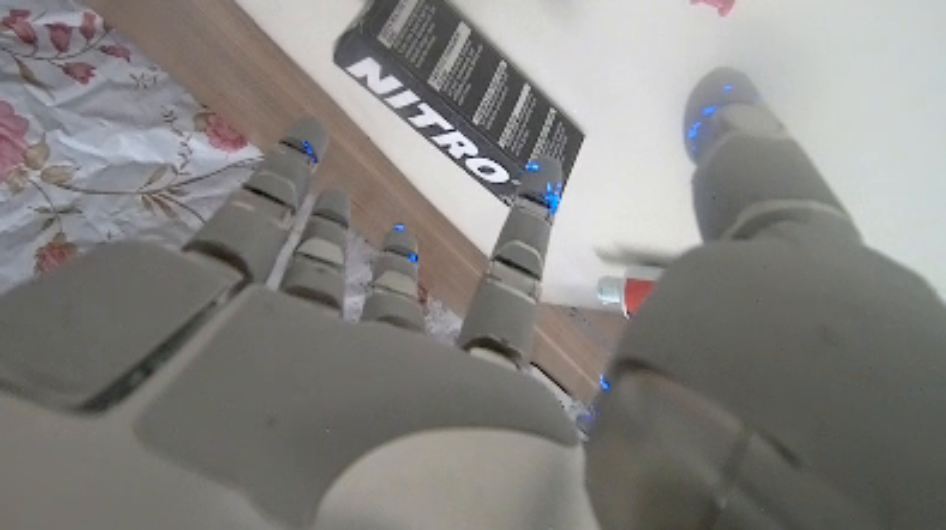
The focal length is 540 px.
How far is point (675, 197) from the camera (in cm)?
30.3
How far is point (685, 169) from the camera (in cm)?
27.9
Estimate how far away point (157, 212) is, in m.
0.534
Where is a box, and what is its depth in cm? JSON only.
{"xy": [416, 56], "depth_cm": 24.2}
